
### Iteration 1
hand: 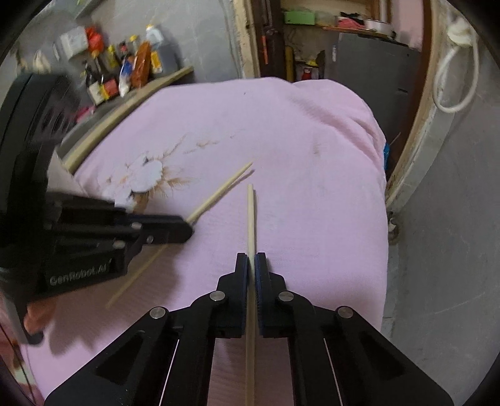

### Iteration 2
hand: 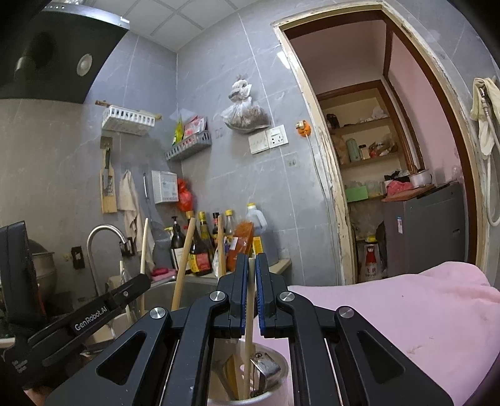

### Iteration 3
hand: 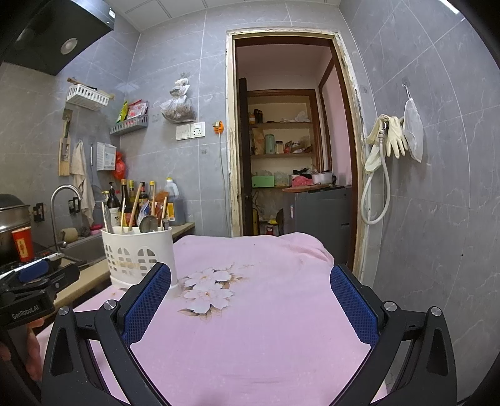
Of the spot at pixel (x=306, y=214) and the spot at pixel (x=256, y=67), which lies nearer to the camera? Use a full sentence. Comparing the spot at pixel (x=306, y=214) with the spot at pixel (x=256, y=67), the nearer to the camera is the spot at pixel (x=306, y=214).
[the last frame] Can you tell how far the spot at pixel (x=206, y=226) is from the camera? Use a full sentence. Judging by eye, the spot at pixel (x=206, y=226) is 102.9cm from the camera.
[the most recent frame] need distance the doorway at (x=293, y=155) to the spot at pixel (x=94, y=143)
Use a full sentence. The doorway at (x=293, y=155) and the spot at pixel (x=94, y=143) are 203.7cm apart.
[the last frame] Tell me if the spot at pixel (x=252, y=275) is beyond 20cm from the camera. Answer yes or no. yes
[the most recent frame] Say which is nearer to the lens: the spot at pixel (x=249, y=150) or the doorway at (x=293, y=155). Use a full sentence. Between the doorway at (x=293, y=155) and the spot at pixel (x=249, y=150), the nearer to the camera turns out to be the spot at pixel (x=249, y=150).
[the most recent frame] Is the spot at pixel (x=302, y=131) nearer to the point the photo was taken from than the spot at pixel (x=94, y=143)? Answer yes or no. no
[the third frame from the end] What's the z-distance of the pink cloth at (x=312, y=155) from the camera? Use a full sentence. The depth of the pink cloth at (x=312, y=155) is 18.0cm.
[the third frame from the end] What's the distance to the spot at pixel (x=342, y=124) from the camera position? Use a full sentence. Relative to the camera, the spot at pixel (x=342, y=124) sits at a depth of 19.6cm.
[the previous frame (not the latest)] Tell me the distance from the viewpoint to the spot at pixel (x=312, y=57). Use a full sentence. The distance between the lens and the spot at pixel (x=312, y=57) is 143.6cm.
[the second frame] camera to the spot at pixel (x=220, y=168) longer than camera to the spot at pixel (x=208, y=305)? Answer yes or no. yes
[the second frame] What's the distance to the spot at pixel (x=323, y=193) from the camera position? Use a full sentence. The estimated depth of the spot at pixel (x=323, y=193) from the camera is 69.0cm.
